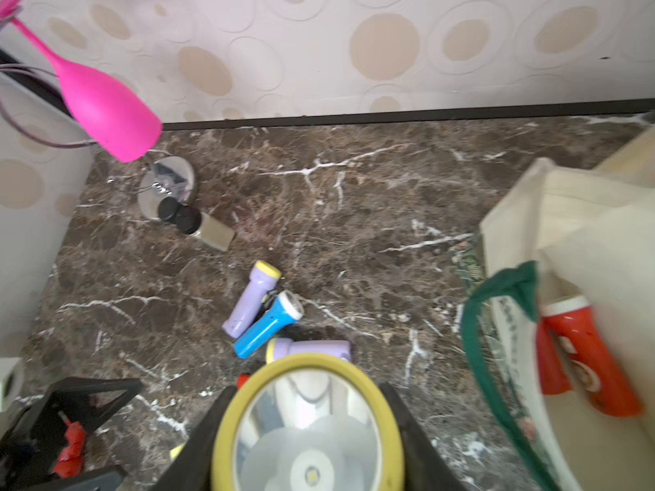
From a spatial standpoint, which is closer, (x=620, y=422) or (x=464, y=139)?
(x=620, y=422)

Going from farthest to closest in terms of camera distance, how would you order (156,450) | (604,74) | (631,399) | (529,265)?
(156,450), (604,74), (631,399), (529,265)

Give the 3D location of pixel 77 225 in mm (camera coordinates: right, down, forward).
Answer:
(-612, -45, 624)

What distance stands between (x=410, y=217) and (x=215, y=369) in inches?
15.68

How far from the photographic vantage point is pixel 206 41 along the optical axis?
1.482 feet

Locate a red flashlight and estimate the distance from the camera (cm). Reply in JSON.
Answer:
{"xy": [588, 361], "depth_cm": 32.1}

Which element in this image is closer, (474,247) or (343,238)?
(474,247)

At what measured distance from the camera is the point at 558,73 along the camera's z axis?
419 millimetres

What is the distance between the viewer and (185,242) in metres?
0.535

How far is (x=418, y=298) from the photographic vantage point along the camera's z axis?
412mm

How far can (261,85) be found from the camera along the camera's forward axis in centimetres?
52.2

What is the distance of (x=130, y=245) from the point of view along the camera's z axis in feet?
1.859

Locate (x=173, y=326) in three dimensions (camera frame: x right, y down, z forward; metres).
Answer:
(-0.288, 0.141, 0.491)

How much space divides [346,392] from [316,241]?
1.290ft

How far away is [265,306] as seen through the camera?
0.462 meters

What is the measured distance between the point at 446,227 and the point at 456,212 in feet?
0.089

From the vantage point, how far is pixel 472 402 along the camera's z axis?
365 millimetres

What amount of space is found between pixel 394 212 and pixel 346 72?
0.239 metres
